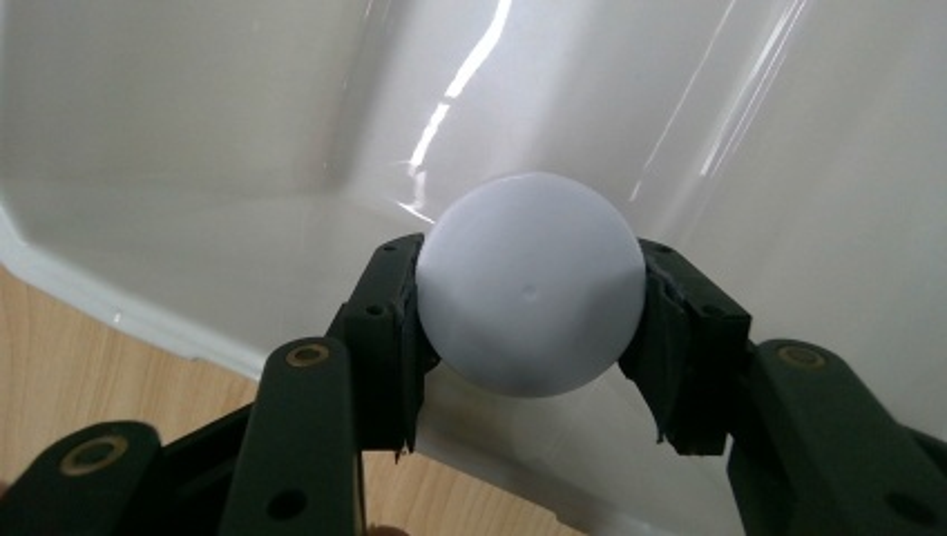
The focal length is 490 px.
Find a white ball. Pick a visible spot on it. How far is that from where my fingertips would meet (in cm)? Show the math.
Where the fingertips would meet: at (515, 300), depth ≈ 11.4 cm
White ball: at (530, 262), depth ≈ 8.9 cm
Ahead = object depth − fingertip depth = 8.9 − 11.4 = -2.5 cm
Right of the fingertips ≈ 0.1 cm
Down from the fingertips ≈ -0.9 cm
Straight-line distance = √(ahead² + right² + down²) = √((-2.5)² + 0.1² + (-0.9)²) = 2.7 cm
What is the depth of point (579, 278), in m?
0.089
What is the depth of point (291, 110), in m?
0.178
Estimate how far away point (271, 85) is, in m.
0.165
